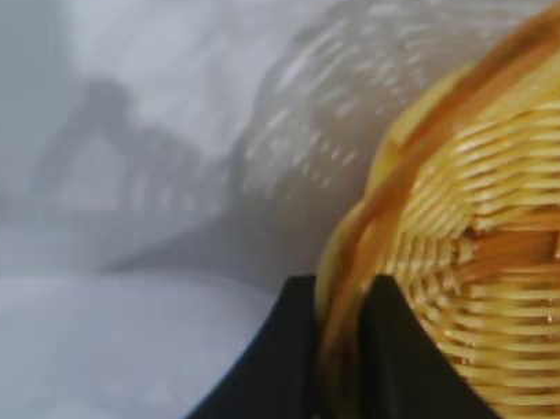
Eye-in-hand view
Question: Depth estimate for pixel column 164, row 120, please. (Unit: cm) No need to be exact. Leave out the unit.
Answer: 13

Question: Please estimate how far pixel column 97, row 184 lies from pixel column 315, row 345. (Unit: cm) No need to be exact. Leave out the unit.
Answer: 5

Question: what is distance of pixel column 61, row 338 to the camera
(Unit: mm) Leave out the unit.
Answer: 137

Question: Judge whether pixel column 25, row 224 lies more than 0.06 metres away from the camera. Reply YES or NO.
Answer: YES

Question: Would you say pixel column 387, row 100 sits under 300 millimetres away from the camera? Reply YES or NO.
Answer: YES

